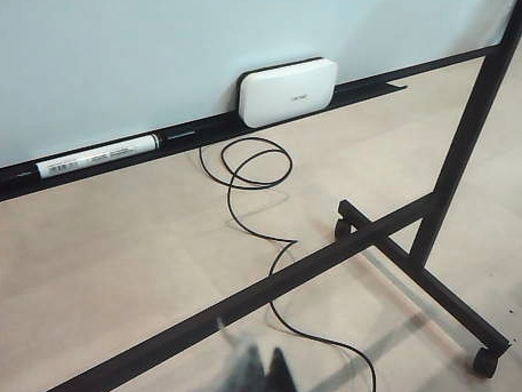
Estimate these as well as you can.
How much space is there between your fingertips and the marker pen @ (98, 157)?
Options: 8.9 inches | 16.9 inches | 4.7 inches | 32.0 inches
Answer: 16.9 inches
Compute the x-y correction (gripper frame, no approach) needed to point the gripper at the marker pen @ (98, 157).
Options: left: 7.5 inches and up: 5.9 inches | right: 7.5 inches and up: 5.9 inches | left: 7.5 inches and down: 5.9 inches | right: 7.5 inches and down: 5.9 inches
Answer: left: 7.5 inches and down: 5.9 inches
